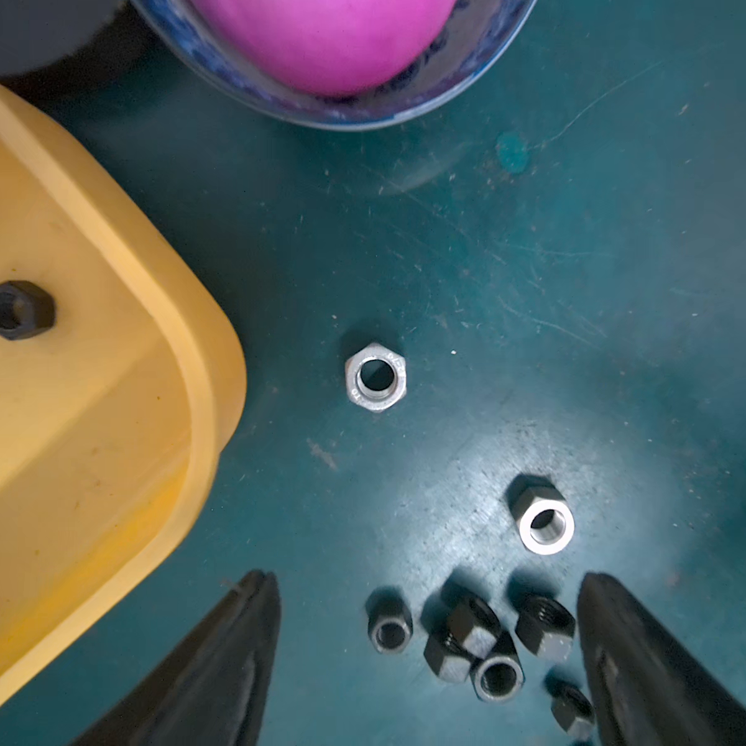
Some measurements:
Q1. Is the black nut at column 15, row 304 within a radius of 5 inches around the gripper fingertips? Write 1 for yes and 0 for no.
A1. 0

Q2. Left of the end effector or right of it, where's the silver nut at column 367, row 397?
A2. left

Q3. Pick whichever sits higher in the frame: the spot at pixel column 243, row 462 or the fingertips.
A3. the spot at pixel column 243, row 462

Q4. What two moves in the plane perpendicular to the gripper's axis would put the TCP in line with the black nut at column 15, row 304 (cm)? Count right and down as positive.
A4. -14.8, -3.8

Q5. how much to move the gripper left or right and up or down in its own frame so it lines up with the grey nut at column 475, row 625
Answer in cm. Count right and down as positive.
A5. 1.9, 8.0

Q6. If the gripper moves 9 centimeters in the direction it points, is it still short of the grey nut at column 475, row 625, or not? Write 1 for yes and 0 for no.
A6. 0

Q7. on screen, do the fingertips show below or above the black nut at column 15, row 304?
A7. below

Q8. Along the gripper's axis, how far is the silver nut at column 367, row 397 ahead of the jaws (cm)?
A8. 7.7

